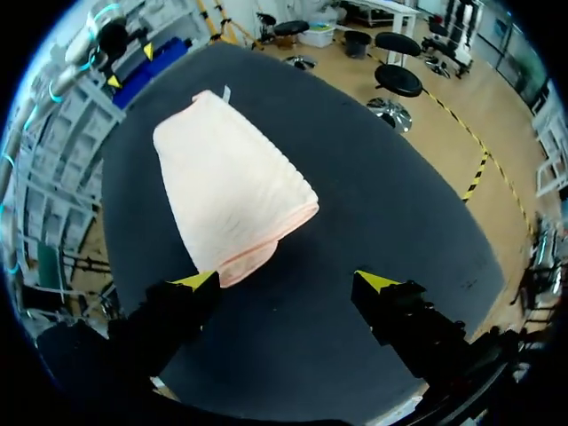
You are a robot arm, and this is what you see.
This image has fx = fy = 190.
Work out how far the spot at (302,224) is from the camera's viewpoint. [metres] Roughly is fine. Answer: approx. 0.25 metres
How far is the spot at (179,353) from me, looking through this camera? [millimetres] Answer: approx. 229 millimetres
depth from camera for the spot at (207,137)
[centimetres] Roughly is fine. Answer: approx. 30 centimetres
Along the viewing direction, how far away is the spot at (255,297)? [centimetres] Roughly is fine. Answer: approx. 23 centimetres
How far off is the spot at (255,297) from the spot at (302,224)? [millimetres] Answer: approx. 120 millimetres
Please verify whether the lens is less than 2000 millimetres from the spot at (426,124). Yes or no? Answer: yes
